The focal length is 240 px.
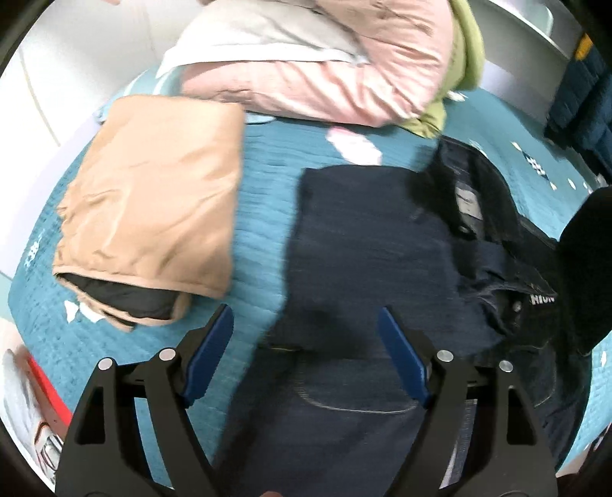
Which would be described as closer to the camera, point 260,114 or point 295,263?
point 295,263

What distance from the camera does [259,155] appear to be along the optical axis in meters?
0.309

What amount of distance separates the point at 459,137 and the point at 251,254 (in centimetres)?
44.4

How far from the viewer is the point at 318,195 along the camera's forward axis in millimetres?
263

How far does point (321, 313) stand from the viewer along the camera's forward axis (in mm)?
199

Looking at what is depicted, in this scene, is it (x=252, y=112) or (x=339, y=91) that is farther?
(x=252, y=112)

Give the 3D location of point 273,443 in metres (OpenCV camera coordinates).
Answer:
(-0.029, 0.171, 0.147)

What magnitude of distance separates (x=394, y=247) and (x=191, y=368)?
219mm

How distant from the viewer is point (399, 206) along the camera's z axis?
0.262 meters

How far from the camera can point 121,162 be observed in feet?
0.617

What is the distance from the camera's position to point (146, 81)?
1.132 feet

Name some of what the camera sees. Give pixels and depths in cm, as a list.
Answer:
- teal bedspread (264,213): 26.2 cm
- pink garment (328,69): 26.6 cm
- folded tan jacket (152,202): 18.5 cm

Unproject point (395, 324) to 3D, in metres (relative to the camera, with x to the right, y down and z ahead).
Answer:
(0.038, 0.033, 0.091)

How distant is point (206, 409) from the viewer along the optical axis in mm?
164

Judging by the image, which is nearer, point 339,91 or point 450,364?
point 450,364

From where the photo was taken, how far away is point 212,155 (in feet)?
0.739

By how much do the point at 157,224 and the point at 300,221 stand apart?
5.66 inches

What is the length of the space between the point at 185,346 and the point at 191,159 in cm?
20.4
